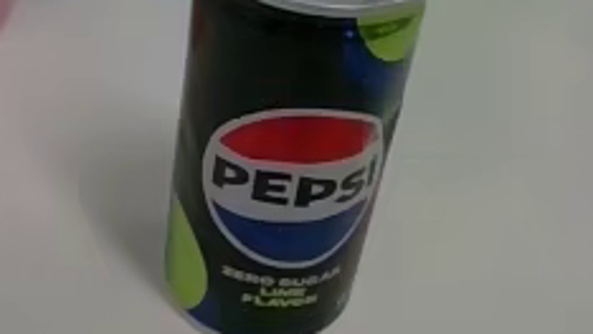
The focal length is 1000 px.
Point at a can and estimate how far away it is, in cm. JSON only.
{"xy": [300, 49], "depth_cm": 20.7}
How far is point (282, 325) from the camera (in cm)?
25.7
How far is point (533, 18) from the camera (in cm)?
41.8
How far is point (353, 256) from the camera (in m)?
0.256
